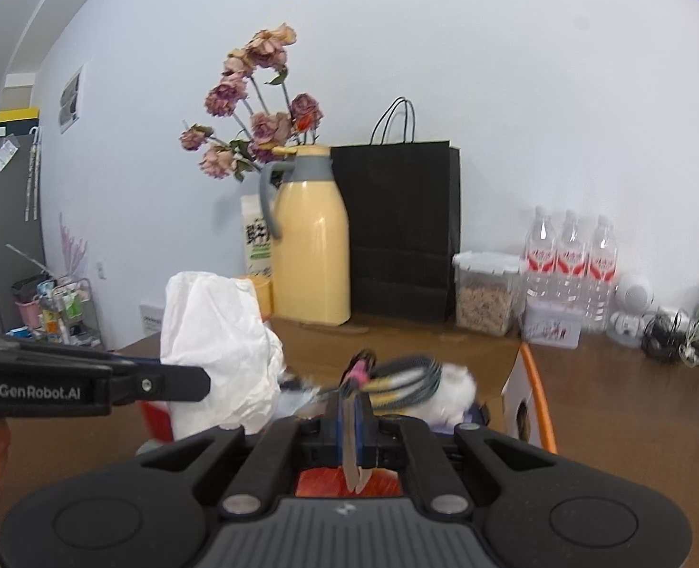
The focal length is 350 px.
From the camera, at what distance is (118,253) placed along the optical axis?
1321 mm

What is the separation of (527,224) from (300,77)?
62.7cm

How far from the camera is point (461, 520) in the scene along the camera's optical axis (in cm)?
4.8

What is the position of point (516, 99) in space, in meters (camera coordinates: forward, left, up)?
(0.571, -0.324, 0.371)

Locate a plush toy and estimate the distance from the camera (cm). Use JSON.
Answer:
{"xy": [451, 390], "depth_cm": 26.8}

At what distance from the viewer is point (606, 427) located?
297 millimetres

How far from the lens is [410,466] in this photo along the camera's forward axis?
0.224 ft

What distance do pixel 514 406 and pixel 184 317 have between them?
310mm

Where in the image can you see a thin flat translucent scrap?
(353, 468)

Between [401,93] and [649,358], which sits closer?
[649,358]

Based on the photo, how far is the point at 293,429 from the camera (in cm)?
8.7

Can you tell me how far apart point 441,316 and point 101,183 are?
1585mm

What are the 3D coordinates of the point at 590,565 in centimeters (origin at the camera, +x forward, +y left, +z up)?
(3.0, -3.6, -4.0)

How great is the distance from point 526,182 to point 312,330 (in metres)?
0.494

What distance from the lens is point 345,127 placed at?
749 millimetres

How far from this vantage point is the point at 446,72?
2.032ft

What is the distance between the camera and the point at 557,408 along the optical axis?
13.75 inches

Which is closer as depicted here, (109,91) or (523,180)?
(523,180)

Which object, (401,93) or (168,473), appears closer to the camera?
(168,473)
